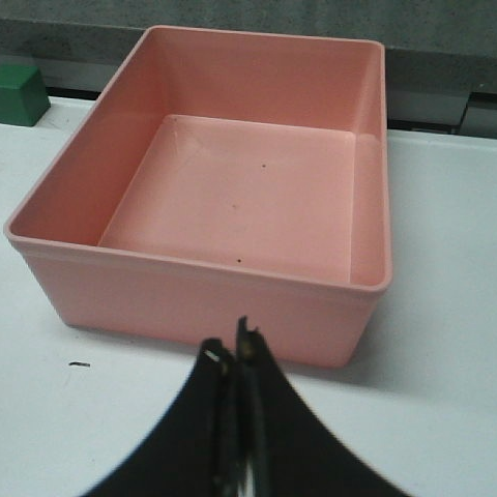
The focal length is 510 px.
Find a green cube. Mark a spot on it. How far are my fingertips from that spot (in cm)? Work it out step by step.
Where the fingertips would meet: at (237, 376), depth ≈ 11.7 cm
Green cube: at (15, 90), depth ≈ 55.3 cm
Forward = object depth − fingertip depth = 55.3 − 11.7 = 43.6 cm
Right of the fingertips ≈ -22.9 cm
Down from the fingertips ≈ -18.9 cm
Straight-line distance = √(forward² + right² + down²) = √(43.6² + (-22.9)² + (-18.9)²) = 52.8 cm
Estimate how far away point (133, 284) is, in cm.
33.1
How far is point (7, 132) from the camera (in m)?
0.578
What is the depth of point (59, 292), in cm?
35.8
